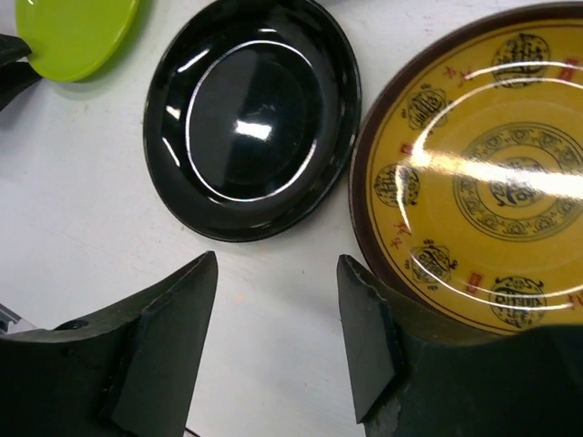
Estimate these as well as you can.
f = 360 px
Within 50 millimetres, is the end effector aimed at the black plate located at (x=251, y=120)? -> yes
Side offset from my fingertips to the green plate located at (x=71, y=35) (mm)? No need to be exact. -> left: 178
From the fingertips, how far forward (along the gripper axis) is the green plate located at (x=71, y=35) (mm)? No need to be exact. Just the number. -> 224
How far should the end effector advance along its axis to be level with the black plate located at (x=251, y=120) (mm)? No need to be exact. Just the number. -> 109
